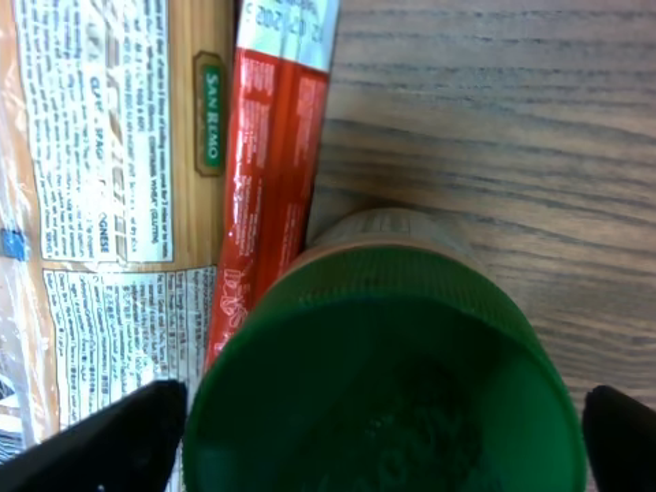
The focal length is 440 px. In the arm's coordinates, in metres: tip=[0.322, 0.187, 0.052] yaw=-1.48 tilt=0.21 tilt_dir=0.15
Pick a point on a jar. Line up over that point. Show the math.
Jar: pixel (380, 383)
Spot straight below the gripper: (381, 406)
Gap right in the picture ≈ 0.001 m
Gap up in the picture ≈ 0.018 m
Picture right, in the arm's axes = (cos(yaw), sin(yaw)) = (cos(-1.48), sin(-1.48)) = (0.091, -0.996)
Picture up, in the arm's axes = (-sin(yaw), cos(yaw)) = (0.996, 0.091)
Move = gap right × picture right + gap up × picture up = 0.001 × (0.091, -0.996) + 0.018 × (0.996, 0.091) = (0.018, 0.001) m
New position = tip + move = (0.322, 0.187) + (0.018, 0.001) = (0.340, 0.188) m
Distance to move = √(0.018² + 0.001²) = 0.018 m
Lined up to begin with (within 0.02 m)? 0.018 < 0.02, so yes
